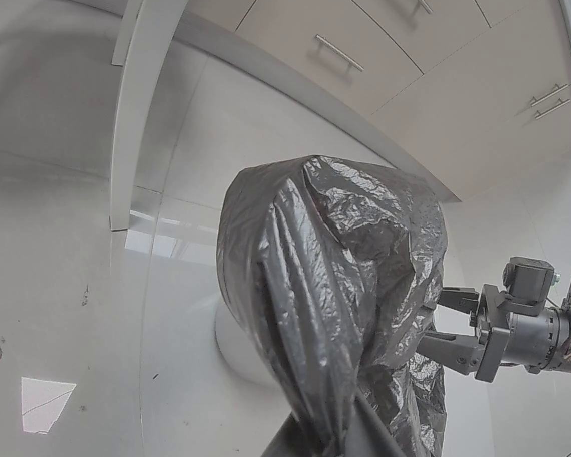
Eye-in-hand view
Prompt: From the camera's point of view, is point <206, 84> or point <134, 132> farther away? Reply in plain English.
Response: point <206, 84>

Prompt: Estimate the real-world distance between point <206, 84> and point <540, 294>. (Unit: millimeters) Reply in plain English.
Response: They're about 714 millimetres apart.

Prompt: Give the range difference of point <151, 188> relative to point <540, 294>. (Unit: millimeters) Reply in plain English.
Response: Close to 270 millimetres.

